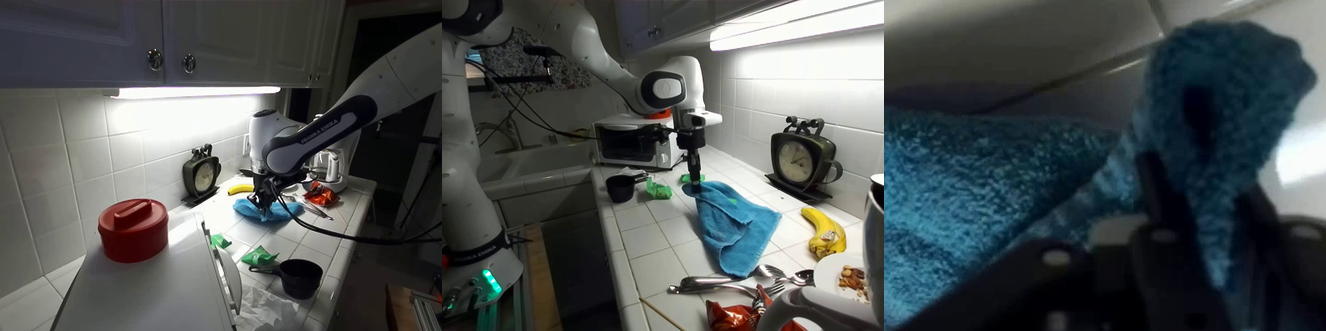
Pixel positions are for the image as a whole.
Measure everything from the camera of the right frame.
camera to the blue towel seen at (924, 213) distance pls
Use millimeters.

Approx. 222 millimeters.

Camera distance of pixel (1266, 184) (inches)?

Approx. 9.7 inches.

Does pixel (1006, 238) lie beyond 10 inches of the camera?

No.

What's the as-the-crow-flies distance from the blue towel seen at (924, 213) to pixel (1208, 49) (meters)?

Approx. 0.105 meters.

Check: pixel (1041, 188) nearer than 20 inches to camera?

Yes.

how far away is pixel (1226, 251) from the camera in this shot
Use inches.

Approx. 6.0 inches.

